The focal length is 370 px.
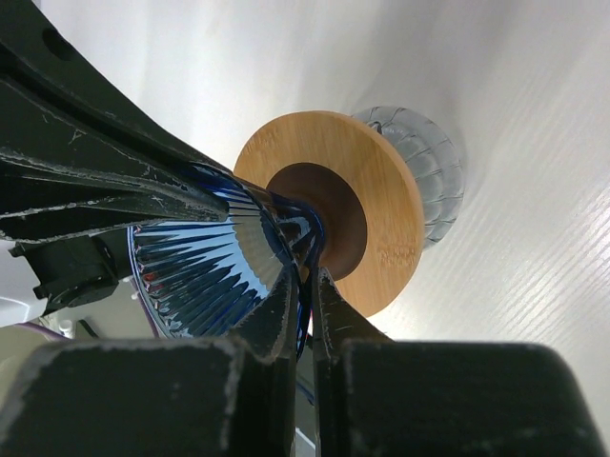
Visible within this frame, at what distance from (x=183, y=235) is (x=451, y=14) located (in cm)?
20.4

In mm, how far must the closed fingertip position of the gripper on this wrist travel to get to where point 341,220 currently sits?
50

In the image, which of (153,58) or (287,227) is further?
(153,58)

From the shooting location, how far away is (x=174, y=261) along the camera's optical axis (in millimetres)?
185

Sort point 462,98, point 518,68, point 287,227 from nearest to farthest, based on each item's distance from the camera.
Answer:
point 287,227, point 518,68, point 462,98

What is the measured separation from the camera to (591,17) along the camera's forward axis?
0.189 m

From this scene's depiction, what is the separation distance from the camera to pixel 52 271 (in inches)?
14.68

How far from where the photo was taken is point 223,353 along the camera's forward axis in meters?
0.033

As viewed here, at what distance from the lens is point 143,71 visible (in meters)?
0.408

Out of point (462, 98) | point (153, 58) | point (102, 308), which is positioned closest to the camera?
point (462, 98)

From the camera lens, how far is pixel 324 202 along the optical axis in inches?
7.57

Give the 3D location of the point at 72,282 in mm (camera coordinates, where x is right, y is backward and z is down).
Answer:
(-243, -380, 53)

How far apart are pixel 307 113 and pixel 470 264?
0.517 ft

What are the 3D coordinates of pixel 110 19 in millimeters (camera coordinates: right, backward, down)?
(-226, -418, -240)

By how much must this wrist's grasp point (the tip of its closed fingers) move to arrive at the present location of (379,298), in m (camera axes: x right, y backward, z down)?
(0.038, -0.043, 0.018)

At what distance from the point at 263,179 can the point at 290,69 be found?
0.131m

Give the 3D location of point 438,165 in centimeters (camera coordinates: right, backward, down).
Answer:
(8.5, -24.4, -4.3)

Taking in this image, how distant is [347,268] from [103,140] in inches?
4.99

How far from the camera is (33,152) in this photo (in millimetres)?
102

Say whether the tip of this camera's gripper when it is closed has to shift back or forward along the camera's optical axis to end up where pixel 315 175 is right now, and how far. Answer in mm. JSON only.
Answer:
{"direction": "forward", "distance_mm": 45}

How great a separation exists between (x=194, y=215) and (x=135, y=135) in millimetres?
43

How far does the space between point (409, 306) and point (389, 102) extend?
157 millimetres

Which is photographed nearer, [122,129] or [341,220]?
[122,129]

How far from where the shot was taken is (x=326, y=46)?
27.7 centimetres

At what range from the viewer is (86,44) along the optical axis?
45.9 centimetres

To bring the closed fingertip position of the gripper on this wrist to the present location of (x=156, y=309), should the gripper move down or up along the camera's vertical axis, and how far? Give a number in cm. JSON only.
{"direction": "down", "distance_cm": 2.1}

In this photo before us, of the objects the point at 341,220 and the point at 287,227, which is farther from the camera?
the point at 341,220
